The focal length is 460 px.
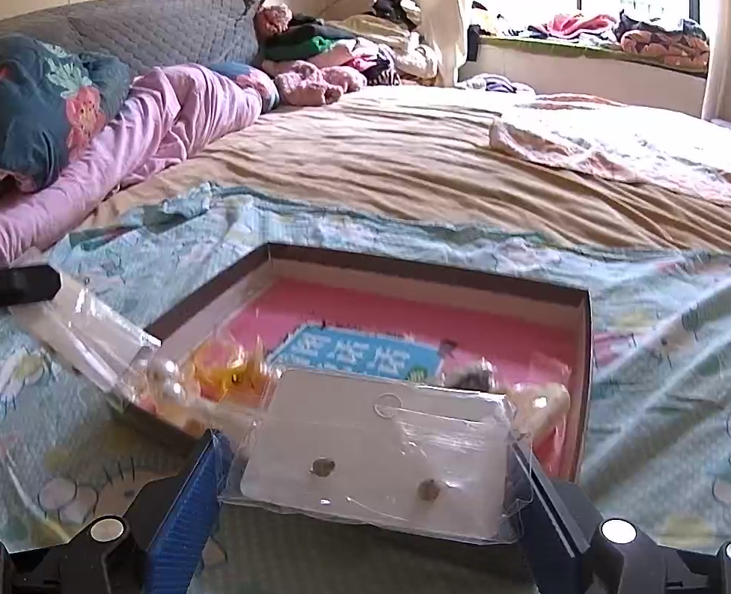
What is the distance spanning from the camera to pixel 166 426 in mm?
240

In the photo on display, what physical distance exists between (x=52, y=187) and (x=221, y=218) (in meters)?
0.32

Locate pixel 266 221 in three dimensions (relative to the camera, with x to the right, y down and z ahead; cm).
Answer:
(-13.2, -10.1, 60.1)

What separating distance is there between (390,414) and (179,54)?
197.1cm

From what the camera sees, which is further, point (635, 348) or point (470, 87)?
point (470, 87)

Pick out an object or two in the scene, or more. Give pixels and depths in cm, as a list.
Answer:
- earring card (378, 461): 10.3 cm

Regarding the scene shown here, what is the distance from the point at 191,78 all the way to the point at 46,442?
1006mm

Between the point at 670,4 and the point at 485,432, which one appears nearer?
the point at 485,432

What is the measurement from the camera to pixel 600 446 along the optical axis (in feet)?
0.79

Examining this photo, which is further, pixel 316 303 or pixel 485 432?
pixel 316 303

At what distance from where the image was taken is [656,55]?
2.00m

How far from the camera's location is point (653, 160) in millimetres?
764

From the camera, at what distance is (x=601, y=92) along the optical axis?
2.27 metres

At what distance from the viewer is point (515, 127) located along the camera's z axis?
0.84m

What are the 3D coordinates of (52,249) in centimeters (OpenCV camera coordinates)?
(-46.3, -7.7, 56.4)

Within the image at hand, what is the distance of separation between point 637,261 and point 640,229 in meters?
0.11

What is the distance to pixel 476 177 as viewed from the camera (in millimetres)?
690

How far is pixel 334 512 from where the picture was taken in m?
0.10
